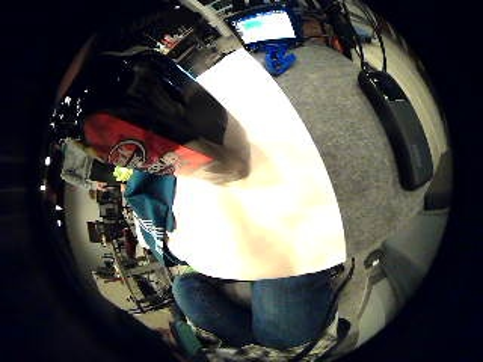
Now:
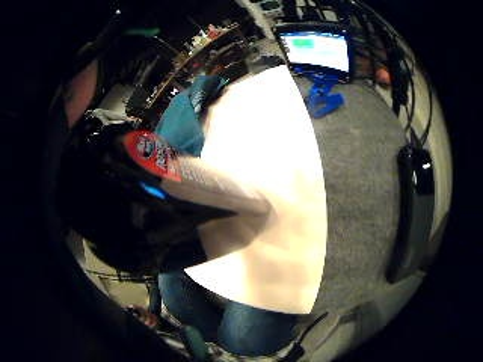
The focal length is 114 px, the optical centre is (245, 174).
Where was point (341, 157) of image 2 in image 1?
[307, 95]
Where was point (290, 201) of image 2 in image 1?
[274, 140]
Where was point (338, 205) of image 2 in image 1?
[320, 131]
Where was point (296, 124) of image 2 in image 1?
[260, 83]
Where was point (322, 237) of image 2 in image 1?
[317, 162]
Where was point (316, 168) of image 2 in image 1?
[287, 108]
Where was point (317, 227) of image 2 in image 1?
[308, 153]
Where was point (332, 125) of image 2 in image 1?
[293, 77]
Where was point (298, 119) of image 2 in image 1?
[261, 79]
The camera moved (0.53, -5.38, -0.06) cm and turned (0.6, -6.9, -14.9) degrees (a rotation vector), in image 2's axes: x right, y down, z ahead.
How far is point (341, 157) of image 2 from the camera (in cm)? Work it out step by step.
Same point in image 1: (307, 95)
Lens distortion: too large to triangulate
Depth ≈ 10.2 cm
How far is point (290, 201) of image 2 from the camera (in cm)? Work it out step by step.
Same point in image 1: (274, 140)
Lens distortion: small
Without the rotation = (274, 140) rotated by (-0.6, 6.9, 14.9) degrees = (297, 151)
Disparity in y = 151 − 201 = -50 px
Pixels from centre = 151 − 174 = -23 px
Depth = (focal length × move down − pixels from centre × move ahead) / disparity = (114 × (-5.38) − (-23) × (-0.06)) / (-50) = (-613.32 − 1.38) / (-50) = -614.7 / (-50) = 12.3 cm
